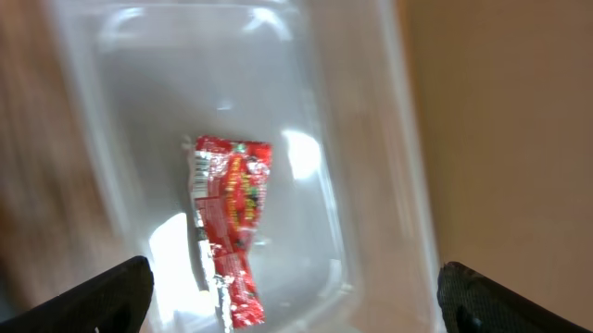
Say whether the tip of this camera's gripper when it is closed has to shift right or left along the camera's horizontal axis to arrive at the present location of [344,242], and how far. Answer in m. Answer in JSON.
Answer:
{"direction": "right", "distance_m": 0.049}

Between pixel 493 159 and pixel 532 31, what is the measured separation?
120 millimetres

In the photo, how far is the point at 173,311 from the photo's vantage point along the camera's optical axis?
225mm

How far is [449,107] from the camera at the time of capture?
338 millimetres

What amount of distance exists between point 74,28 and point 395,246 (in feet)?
1.202

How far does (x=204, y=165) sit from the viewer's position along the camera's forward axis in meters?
0.219

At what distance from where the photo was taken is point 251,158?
0.233 m

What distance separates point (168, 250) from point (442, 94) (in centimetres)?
32.6

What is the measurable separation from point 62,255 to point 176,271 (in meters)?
0.072

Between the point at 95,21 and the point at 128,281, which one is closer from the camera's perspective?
the point at 128,281

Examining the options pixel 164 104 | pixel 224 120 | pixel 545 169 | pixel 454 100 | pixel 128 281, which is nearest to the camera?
pixel 128 281

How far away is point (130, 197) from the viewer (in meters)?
0.209

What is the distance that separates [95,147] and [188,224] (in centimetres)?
8.3

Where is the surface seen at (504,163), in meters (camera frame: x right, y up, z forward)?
(0.206, 0.004, 0.297)

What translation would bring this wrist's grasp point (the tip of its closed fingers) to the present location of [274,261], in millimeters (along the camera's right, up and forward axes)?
(-20, -51, 175)

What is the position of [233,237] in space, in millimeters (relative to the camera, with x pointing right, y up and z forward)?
(-48, -52, 222)

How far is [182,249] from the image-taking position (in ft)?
0.749

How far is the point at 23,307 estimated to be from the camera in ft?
0.593

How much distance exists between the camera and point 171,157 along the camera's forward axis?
0.743 feet

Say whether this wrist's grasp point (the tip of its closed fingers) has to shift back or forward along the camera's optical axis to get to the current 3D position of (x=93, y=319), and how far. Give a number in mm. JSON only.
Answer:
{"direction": "back", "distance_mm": 27}

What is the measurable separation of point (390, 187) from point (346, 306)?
0.468ft

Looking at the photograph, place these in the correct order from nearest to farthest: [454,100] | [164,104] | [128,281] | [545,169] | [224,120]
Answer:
[128,281]
[164,104]
[224,120]
[545,169]
[454,100]

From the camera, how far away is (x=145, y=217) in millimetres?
215

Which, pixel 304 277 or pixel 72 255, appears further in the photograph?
pixel 304 277

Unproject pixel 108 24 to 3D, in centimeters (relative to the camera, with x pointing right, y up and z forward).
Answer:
(-13.1, 10.0, 20.7)

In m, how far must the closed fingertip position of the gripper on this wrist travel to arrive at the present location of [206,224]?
0.139
